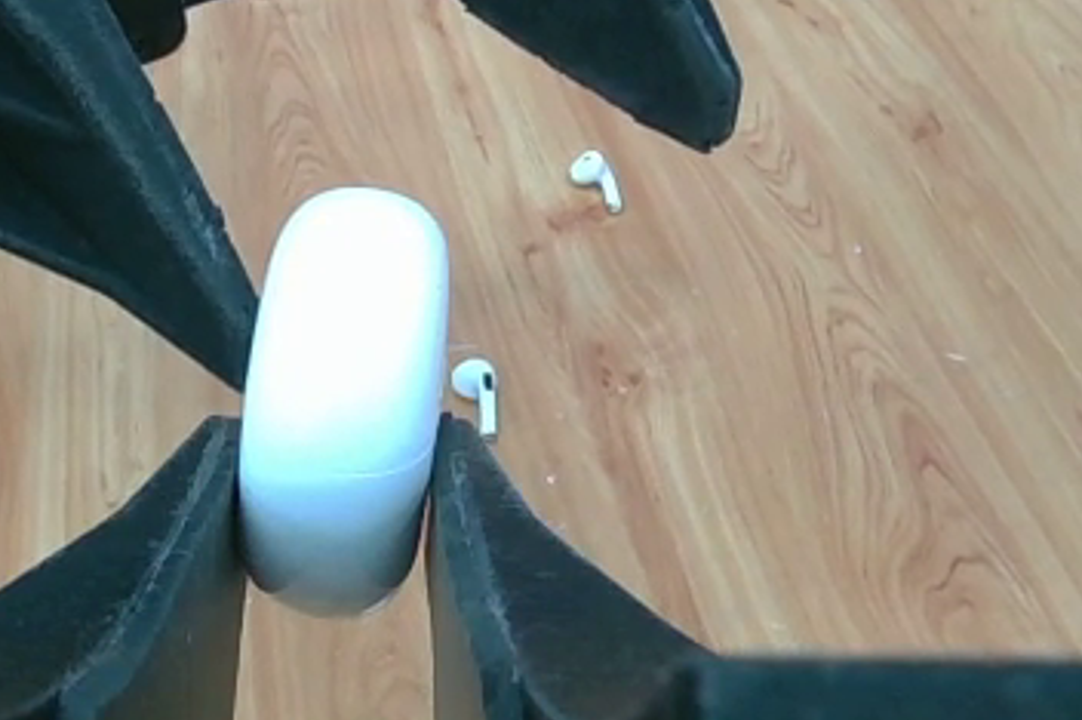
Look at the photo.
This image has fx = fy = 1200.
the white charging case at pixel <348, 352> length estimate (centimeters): 4.6
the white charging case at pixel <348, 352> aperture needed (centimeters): 1.9
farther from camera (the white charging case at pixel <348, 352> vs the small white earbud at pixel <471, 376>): small white earbud
